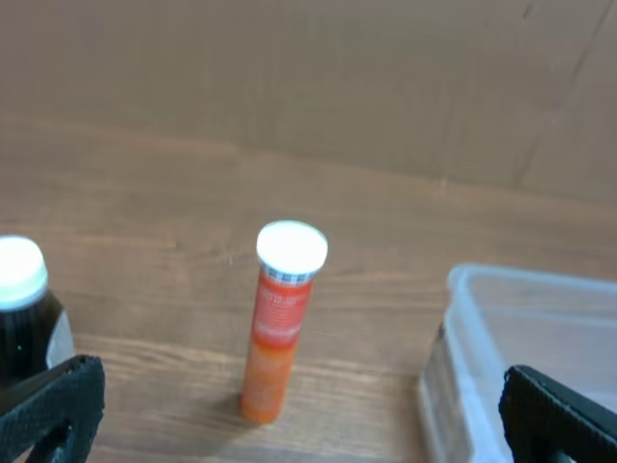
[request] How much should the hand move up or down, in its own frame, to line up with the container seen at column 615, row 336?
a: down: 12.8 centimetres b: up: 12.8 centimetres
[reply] a: down: 12.8 centimetres
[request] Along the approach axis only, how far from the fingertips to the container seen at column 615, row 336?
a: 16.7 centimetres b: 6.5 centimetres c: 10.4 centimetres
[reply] a: 16.7 centimetres
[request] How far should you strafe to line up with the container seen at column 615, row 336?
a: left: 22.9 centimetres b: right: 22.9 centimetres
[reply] b: right: 22.9 centimetres
